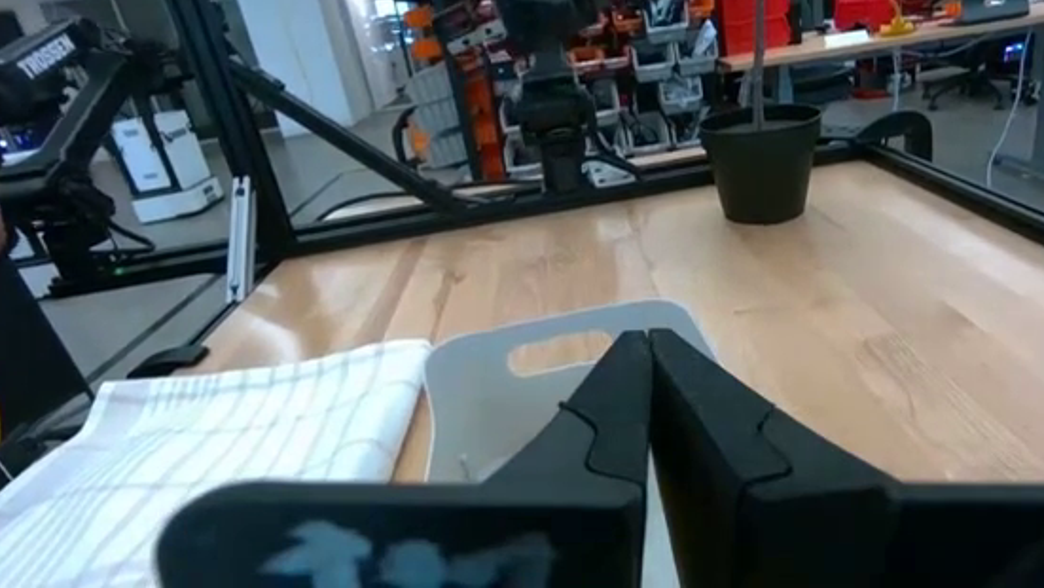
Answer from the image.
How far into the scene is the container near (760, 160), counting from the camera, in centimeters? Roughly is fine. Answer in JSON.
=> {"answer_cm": 57}
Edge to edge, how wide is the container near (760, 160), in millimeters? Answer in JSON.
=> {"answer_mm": 94}
